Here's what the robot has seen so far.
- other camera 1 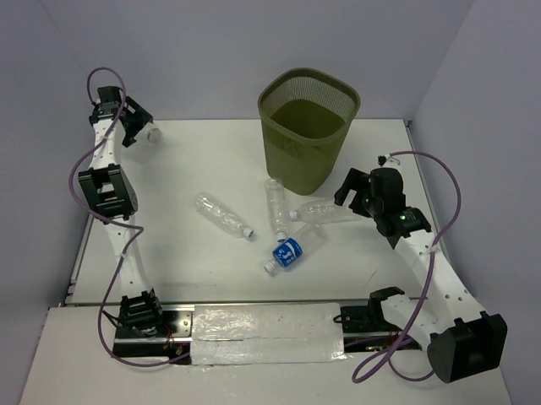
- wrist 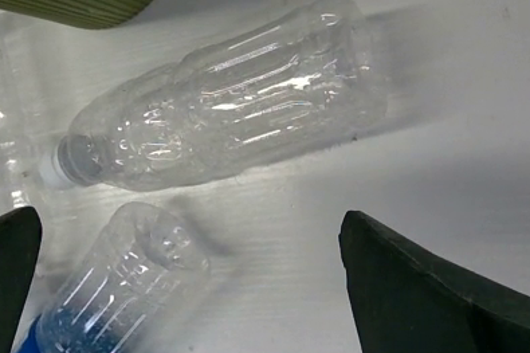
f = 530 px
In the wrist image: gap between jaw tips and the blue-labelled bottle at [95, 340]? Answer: 17.6cm
